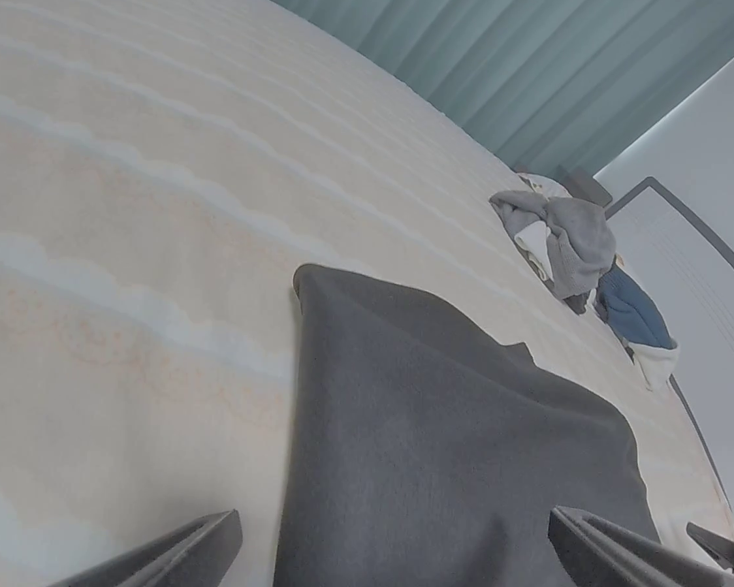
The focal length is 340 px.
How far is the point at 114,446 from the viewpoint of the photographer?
0.07m

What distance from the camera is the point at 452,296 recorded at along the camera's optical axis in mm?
240

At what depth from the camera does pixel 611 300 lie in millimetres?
599

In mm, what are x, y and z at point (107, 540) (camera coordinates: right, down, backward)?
(-65, 56, -57)

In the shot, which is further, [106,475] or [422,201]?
[422,201]

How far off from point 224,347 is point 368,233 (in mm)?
135

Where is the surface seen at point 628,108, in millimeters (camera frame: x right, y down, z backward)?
(1227, -955, -1293)

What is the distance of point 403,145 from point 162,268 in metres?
0.39

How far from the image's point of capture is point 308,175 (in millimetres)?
232

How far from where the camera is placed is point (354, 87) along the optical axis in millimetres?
529

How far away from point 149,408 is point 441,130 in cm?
83.3

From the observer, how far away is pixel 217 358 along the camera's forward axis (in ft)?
0.36

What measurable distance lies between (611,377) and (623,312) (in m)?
0.28

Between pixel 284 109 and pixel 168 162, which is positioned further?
pixel 284 109

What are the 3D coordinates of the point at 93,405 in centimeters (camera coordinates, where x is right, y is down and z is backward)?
(-7.7, 2.8, -7.7)

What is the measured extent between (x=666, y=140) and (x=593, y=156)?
1.267ft

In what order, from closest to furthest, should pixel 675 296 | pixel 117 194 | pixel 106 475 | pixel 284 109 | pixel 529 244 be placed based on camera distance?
1. pixel 106 475
2. pixel 117 194
3. pixel 284 109
4. pixel 529 244
5. pixel 675 296

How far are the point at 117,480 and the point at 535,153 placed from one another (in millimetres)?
1894

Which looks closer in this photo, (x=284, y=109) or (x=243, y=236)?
(x=243, y=236)

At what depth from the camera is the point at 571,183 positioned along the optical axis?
1.54 metres

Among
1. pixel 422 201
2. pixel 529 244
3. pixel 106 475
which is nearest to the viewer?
pixel 106 475

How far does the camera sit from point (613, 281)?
1.951 ft

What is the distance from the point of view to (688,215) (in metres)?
0.99
